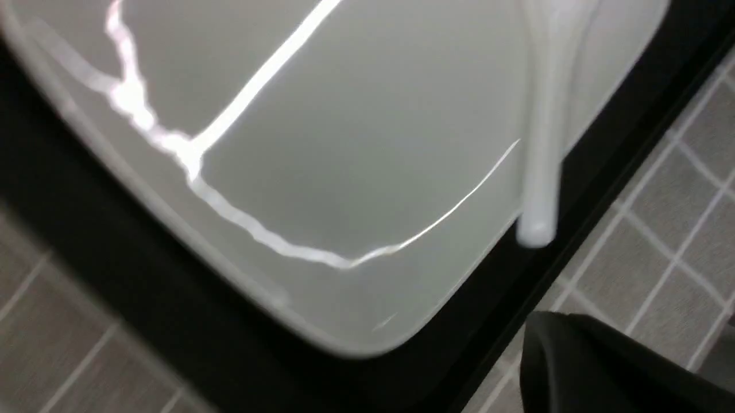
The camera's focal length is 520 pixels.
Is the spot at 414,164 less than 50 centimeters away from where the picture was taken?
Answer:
Yes.
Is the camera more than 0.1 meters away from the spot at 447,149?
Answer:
Yes.
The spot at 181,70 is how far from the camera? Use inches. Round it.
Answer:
About 9 inches.
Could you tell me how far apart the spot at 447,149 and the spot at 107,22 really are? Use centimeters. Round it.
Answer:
About 16 centimeters.
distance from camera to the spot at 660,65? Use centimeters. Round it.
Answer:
About 27 centimeters.
